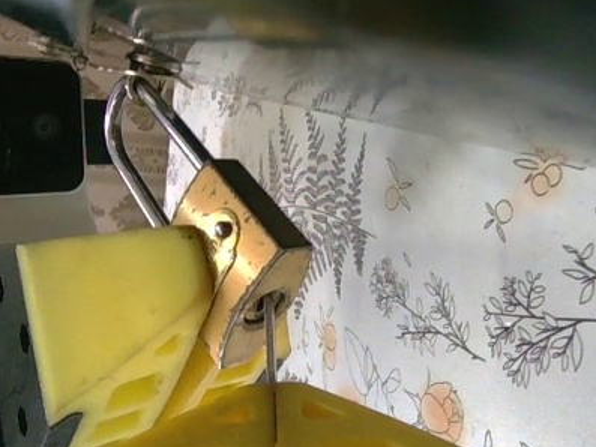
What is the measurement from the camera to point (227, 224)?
103 mm

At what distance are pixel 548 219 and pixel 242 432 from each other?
0.084 m

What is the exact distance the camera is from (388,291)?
18.9cm

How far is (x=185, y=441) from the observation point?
0.239 feet

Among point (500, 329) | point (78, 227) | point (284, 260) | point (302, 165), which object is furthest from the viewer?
point (302, 165)

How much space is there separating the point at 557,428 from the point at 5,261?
4.64 inches

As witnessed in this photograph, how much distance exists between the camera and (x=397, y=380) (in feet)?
0.597

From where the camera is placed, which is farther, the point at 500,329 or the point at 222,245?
the point at 500,329

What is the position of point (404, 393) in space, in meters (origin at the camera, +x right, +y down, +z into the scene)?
(0.031, 0.050, 0.178)

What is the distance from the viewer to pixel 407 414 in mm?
176

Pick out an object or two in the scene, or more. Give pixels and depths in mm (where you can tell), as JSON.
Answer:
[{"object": "padlock", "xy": [245, 254], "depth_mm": 100}, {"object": "key", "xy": [270, 348], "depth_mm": 116}, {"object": "thin silver shackle", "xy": [140, 149]}]

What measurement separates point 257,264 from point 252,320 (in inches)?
0.56

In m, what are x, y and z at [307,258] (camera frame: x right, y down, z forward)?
(0.001, 0.006, 0.102)

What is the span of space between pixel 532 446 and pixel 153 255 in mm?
90

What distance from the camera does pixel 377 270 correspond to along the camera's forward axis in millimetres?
197

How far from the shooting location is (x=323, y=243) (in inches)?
9.36

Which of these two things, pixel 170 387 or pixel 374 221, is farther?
pixel 374 221

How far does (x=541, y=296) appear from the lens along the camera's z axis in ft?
0.422
